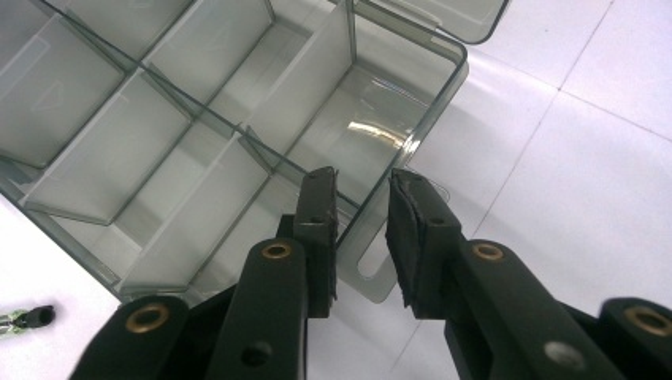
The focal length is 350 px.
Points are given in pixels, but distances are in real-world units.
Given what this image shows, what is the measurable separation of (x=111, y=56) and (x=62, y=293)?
10.9cm

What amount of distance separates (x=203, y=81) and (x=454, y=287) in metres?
0.137

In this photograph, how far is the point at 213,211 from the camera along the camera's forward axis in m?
0.127

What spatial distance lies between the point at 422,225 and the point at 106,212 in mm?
140

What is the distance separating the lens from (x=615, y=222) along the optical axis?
0.440ft

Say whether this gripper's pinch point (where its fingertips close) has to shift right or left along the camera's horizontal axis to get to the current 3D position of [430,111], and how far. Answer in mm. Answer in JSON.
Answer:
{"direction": "right", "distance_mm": 17}

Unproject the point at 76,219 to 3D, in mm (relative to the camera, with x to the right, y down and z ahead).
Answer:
(-103, 12, 136)

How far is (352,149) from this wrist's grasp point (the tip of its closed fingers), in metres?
0.046

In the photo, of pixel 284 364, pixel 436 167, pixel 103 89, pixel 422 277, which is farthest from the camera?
pixel 103 89

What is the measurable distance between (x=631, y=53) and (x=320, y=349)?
18.4 centimetres

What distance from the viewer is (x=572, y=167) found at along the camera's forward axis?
0.462 feet

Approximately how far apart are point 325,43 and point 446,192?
0.250 ft

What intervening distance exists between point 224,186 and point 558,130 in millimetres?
138

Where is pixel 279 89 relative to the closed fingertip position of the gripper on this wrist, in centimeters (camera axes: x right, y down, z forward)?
(-2.8, -4.1, 0.6)

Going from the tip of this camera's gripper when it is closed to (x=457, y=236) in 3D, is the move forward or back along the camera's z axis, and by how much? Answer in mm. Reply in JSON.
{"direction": "back", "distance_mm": 39}

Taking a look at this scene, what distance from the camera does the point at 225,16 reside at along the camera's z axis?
0.144 meters

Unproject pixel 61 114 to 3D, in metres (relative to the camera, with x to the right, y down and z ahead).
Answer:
(-0.127, -0.035, 0.158)

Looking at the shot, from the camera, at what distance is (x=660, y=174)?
5.39 inches

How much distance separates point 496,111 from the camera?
15.0 centimetres

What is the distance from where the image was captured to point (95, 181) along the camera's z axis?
134mm

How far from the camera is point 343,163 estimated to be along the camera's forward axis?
15.0 centimetres

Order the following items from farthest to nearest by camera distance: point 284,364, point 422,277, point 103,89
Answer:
point 103,89 > point 422,277 > point 284,364

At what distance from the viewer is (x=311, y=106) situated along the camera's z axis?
14.9 cm

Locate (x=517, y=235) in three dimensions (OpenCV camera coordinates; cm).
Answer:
(7.2, 1.8, 13.6)

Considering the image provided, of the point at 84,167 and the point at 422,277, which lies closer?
the point at 422,277

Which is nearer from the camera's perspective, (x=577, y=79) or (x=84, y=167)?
(x=84, y=167)

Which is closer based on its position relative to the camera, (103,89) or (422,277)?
(422,277)
